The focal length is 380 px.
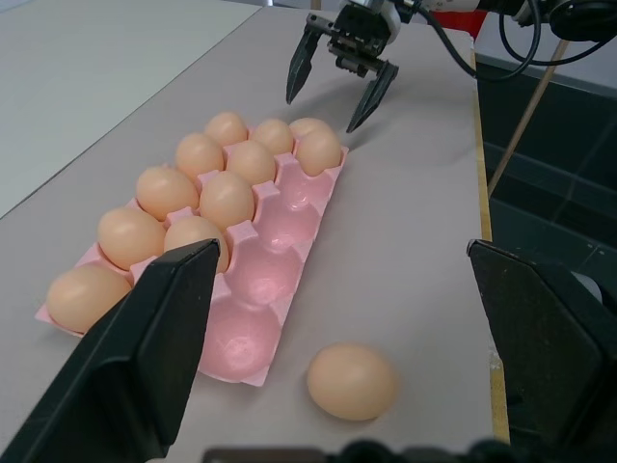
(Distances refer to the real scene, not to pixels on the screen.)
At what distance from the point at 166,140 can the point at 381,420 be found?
325 mm

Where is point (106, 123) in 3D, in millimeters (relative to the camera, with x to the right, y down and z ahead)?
(-216, -118, 401)

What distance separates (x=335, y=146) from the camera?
1.061ft

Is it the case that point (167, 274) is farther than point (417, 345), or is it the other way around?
point (417, 345)

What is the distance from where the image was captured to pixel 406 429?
19.9 centimetres

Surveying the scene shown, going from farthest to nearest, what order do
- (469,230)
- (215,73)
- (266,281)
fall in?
(215,73), (469,230), (266,281)

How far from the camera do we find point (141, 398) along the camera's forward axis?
6.3 centimetres

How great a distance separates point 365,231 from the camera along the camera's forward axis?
30.4 cm

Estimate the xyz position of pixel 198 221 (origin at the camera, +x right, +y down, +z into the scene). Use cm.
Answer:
(-7.0, -0.8, 23.9)

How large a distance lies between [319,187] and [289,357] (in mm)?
138

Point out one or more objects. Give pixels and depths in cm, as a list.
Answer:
- carton (261, 280): 25.0 cm

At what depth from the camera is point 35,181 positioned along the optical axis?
0.329 meters

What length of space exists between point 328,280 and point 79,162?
0.264 meters

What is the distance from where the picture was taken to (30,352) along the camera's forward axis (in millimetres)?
220

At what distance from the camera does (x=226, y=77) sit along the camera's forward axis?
48.6 cm

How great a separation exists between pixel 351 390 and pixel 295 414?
0.034m

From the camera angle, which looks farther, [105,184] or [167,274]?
[105,184]

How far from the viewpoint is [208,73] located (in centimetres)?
49.3
